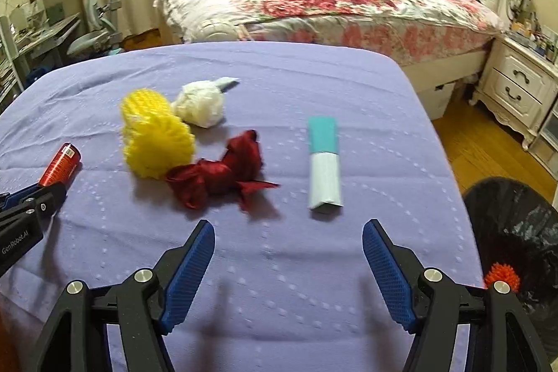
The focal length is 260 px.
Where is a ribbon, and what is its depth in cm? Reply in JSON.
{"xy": [222, 174], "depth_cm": 15.6}
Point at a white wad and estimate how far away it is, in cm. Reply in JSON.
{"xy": [201, 103], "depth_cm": 19.2}
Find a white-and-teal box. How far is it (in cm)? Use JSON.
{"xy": [324, 166], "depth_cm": 17.3}
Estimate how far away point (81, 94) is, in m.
0.273
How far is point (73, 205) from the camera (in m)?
0.151
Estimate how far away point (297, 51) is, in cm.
33.0
